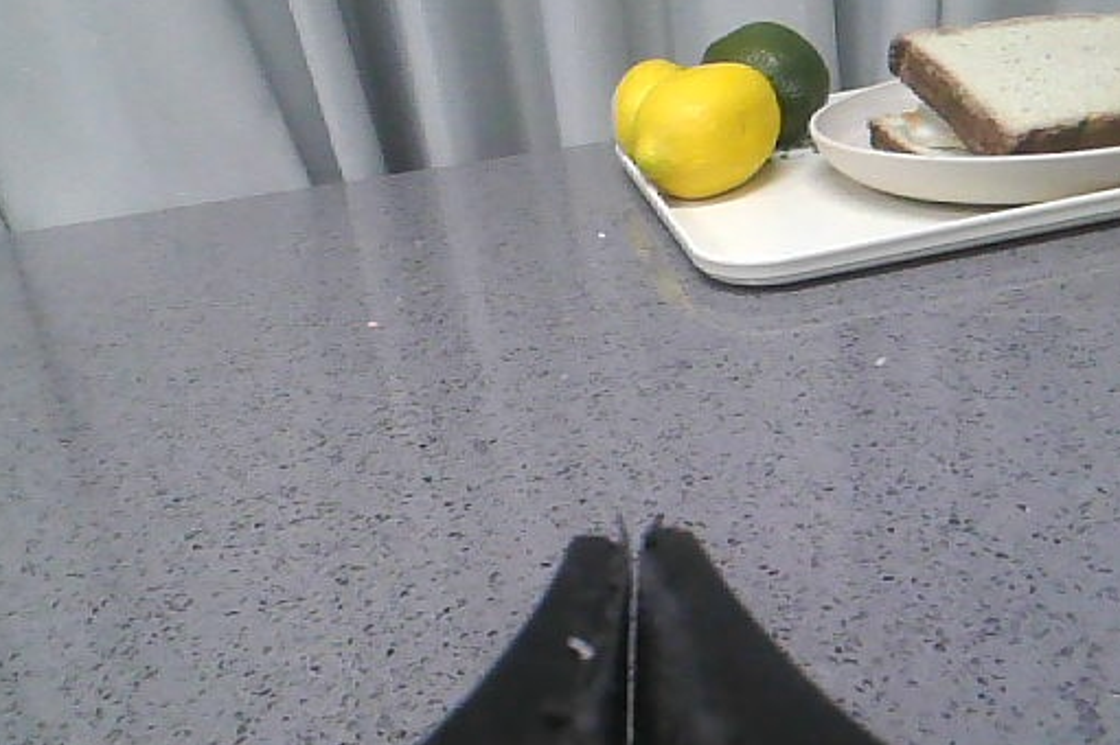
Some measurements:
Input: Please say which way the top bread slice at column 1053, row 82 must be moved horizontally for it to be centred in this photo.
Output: Left.
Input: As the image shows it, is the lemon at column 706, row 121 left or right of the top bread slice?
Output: Left.
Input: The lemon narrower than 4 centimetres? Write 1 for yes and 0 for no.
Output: 0
